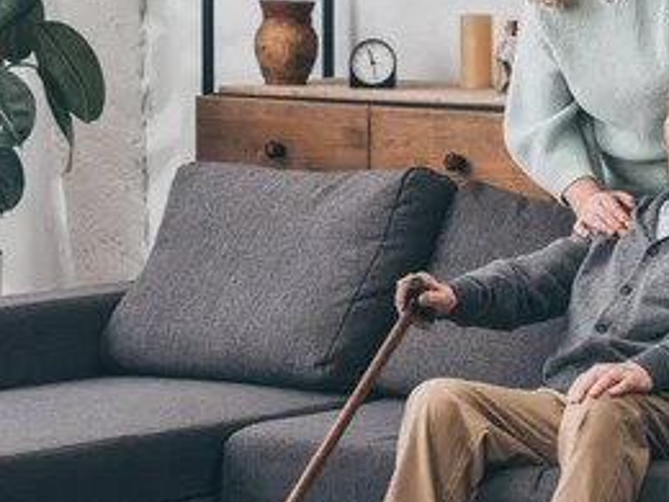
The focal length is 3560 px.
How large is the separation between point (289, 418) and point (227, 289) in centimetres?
62

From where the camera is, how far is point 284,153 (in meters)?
7.31

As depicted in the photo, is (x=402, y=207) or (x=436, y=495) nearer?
(x=436, y=495)

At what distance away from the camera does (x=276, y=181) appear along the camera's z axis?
6685 mm

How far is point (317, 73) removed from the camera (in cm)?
787

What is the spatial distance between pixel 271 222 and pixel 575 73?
81cm

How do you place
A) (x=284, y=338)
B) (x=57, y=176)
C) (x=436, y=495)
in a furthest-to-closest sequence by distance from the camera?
(x=57, y=176)
(x=284, y=338)
(x=436, y=495)

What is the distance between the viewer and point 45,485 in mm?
5423

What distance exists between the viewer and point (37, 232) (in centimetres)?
798

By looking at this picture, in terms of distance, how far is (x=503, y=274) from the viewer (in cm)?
570

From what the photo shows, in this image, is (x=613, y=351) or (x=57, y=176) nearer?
(x=613, y=351)

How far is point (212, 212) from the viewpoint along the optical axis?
6661 mm

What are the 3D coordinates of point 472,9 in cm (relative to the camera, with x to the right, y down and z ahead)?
(29, -51, 750)

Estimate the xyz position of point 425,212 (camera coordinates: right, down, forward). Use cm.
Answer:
(16, -7, 640)

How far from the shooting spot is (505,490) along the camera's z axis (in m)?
5.37

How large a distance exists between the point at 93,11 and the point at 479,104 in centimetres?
140

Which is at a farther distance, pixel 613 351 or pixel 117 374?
pixel 117 374

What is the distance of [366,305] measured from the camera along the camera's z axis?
627cm

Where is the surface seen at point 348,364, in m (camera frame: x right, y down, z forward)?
(0.02, 0.20, 6.23)

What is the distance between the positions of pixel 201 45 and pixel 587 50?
2.00 metres

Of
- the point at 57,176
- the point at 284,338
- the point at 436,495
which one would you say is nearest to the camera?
the point at 436,495

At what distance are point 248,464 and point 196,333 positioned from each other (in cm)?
76

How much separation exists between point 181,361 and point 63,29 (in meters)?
1.06
